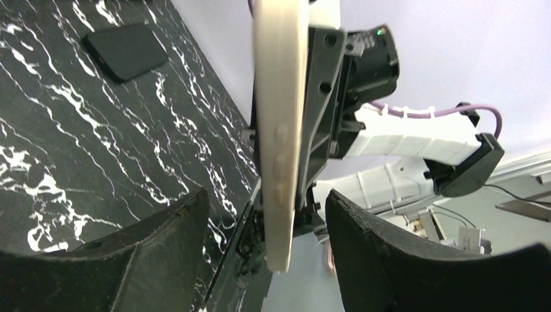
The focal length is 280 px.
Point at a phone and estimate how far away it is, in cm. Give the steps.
Position in the image: (125, 48)
Endpoints: (115, 27), (137, 76)
Size in the image = sqrt((137 - 115)^2 + (76 - 27)^2) = 54 px
Real size: about 8.3 cm
Depth = focal length * real size / size in the image = 280 * 8.3 / 54 = 43.0 cm
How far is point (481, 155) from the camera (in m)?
0.37
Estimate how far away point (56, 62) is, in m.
0.33
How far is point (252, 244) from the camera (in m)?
0.54
